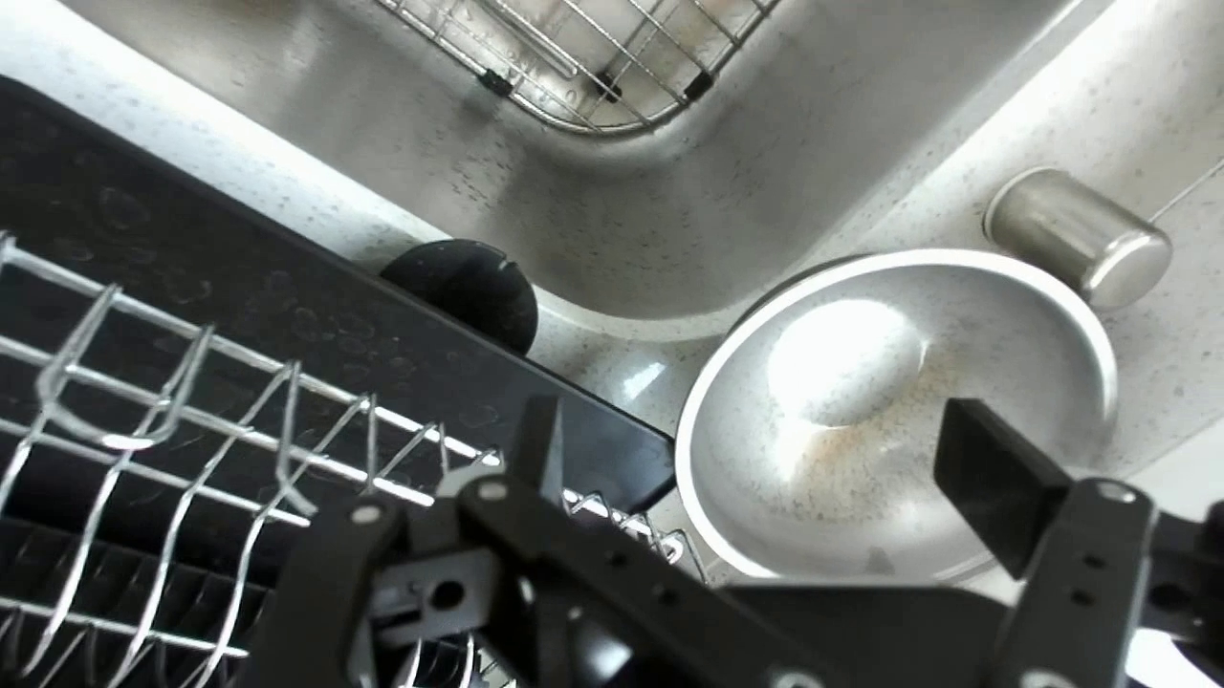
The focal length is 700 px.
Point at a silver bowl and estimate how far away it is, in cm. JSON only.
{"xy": [911, 328], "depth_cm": 37.1}
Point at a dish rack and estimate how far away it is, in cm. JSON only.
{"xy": [57, 632], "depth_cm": 28.9}
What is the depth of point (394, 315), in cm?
26.0
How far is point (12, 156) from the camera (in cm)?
20.7
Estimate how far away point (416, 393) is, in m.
0.289
